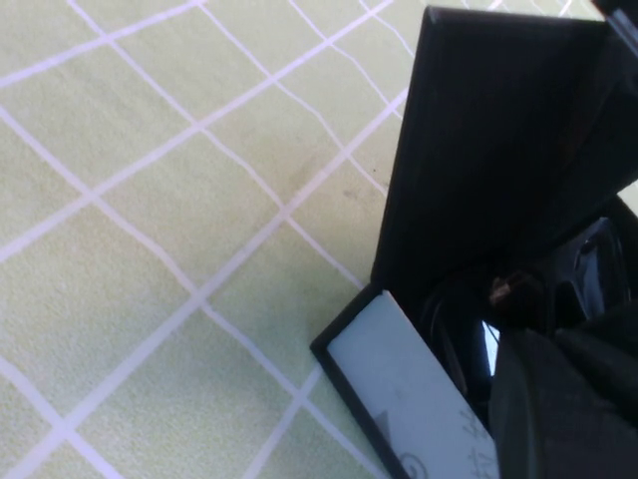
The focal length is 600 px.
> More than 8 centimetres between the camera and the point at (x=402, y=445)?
yep
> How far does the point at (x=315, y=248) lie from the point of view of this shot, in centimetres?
19.7 centimetres
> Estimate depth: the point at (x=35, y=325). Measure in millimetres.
138 millimetres
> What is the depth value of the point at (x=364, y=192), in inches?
8.9 inches
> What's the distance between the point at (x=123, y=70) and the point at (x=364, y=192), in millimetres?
93 millimetres
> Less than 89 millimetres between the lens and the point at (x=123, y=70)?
nope
